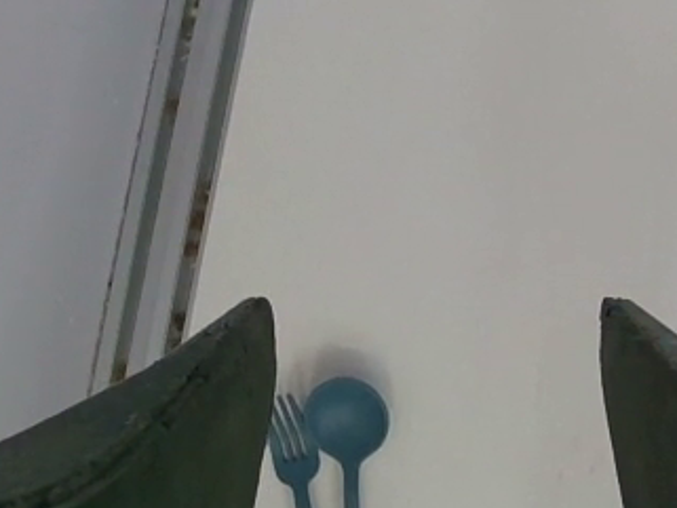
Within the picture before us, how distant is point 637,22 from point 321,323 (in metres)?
0.224

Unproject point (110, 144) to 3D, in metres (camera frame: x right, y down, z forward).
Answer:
(-0.126, -0.062, 0.475)

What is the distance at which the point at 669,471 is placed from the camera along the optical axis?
0.332 ft

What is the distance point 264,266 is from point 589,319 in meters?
0.168

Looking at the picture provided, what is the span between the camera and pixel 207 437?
0.366 feet

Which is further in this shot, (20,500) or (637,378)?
(637,378)

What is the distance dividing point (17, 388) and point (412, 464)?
0.202 metres

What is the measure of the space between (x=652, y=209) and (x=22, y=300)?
314 millimetres

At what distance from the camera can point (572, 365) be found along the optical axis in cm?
40.1

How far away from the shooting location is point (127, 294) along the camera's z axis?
49.7cm

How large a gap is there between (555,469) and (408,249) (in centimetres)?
13.2

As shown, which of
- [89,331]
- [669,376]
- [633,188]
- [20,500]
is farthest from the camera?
[89,331]

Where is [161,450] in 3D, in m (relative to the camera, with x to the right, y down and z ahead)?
(-0.019, 0.022, 0.095)

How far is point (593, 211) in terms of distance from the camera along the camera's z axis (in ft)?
1.314

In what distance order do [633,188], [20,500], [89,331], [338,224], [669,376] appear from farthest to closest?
[89,331]
[338,224]
[633,188]
[669,376]
[20,500]

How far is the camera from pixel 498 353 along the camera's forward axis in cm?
40.8

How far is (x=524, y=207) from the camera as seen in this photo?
408 mm

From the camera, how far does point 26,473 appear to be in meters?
0.079

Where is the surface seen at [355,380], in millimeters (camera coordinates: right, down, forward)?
(9, 61, 404)

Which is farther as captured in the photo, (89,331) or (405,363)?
(89,331)

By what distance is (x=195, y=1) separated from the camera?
1.563ft

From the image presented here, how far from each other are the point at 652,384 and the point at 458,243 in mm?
307

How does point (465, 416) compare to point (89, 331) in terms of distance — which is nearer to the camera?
point (465, 416)
